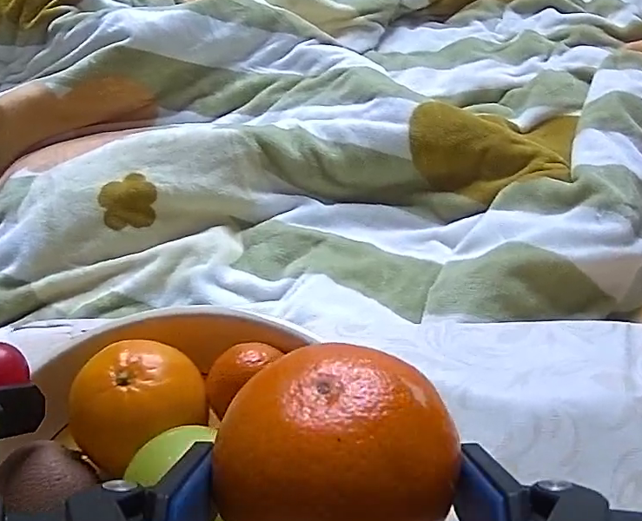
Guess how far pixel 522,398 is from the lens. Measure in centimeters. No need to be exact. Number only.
26
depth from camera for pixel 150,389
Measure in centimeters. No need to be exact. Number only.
23
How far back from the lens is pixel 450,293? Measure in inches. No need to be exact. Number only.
19
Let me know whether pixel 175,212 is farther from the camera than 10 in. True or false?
True.
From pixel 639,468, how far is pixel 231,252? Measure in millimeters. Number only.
450
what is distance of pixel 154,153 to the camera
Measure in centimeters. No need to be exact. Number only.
67
